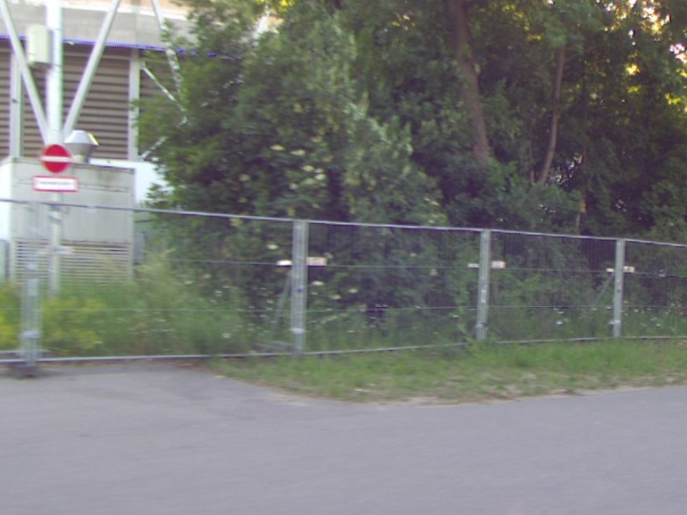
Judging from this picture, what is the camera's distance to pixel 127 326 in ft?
40.3

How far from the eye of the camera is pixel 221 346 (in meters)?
11.7

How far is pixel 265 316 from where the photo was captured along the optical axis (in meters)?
13.2

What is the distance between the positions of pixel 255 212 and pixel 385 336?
3.02 meters

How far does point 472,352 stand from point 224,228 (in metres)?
4.34

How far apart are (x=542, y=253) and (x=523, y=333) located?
373 centimetres

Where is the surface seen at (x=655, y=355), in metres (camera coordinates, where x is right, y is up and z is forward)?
(5.12, -1.54, 14.28)

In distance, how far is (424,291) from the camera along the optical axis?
15301 millimetres

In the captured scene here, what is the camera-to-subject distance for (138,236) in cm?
2492

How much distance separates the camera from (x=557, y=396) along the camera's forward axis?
32.6 feet

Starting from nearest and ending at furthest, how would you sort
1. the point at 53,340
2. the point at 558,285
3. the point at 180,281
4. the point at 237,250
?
the point at 53,340, the point at 180,281, the point at 237,250, the point at 558,285

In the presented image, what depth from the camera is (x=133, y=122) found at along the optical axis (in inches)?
576

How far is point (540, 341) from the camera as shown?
14.6 metres

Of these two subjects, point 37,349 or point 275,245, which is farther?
point 275,245

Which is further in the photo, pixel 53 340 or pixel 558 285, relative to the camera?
pixel 558 285

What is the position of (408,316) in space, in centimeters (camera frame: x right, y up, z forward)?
(104, -91, 1401)

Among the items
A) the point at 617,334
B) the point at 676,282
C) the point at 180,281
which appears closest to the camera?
the point at 180,281

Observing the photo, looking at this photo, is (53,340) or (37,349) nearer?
(37,349)

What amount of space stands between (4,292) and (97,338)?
2.76 metres

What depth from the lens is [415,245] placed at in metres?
15.2

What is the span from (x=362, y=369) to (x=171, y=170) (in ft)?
16.0

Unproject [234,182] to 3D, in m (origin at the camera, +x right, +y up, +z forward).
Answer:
(-1.77, 1.17, 14.62)

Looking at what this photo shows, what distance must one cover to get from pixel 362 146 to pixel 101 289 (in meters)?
4.25
